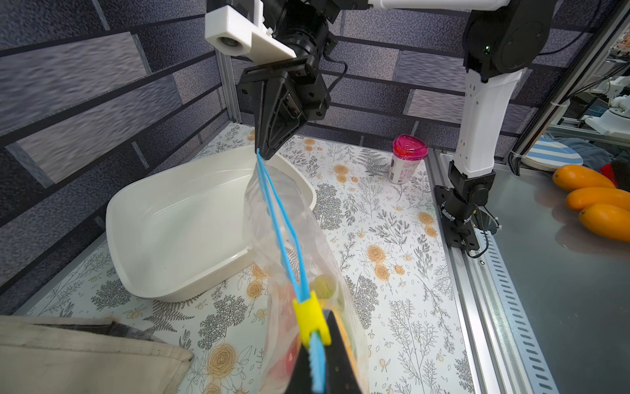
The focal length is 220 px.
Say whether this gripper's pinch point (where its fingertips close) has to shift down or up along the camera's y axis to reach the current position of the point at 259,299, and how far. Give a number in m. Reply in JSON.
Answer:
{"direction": "down", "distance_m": 0.123}

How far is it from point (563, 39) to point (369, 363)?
2.787 feet

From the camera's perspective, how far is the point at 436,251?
49.5cm

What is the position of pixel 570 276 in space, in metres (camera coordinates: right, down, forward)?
(0.541, 0.162, 0.473)

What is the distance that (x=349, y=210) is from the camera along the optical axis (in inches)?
22.04

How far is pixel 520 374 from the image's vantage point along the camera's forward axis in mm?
346

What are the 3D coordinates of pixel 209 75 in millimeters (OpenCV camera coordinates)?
(-360, -373, 732)

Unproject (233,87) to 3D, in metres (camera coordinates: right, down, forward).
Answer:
(-0.313, -0.372, 0.815)

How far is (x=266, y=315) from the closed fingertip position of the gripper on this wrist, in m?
0.327

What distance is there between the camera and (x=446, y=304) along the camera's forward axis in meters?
0.415

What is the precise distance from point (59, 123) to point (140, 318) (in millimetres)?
348

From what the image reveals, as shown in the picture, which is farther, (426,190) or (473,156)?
(426,190)

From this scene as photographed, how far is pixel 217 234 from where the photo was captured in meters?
0.475

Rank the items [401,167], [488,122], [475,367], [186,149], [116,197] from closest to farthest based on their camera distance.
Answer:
[475,367] < [488,122] < [116,197] < [401,167] < [186,149]

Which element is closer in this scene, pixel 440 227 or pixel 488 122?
pixel 488 122

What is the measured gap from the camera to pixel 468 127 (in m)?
0.410

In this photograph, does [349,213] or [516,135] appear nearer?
[349,213]

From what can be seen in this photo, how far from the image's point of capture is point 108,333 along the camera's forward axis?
325mm

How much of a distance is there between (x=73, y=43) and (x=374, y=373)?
2.361 ft

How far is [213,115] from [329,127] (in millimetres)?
419

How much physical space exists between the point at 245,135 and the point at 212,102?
6.14 inches

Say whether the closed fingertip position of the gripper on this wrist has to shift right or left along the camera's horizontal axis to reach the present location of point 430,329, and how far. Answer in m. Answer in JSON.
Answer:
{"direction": "right", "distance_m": 0.193}

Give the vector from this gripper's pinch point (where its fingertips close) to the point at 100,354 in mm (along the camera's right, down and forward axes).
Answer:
(-205, 89, 111)

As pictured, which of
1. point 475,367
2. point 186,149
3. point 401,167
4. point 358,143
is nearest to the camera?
point 475,367

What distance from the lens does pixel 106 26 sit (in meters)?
0.430

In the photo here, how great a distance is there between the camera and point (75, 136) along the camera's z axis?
0.411 meters

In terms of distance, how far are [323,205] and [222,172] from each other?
10.62 inches
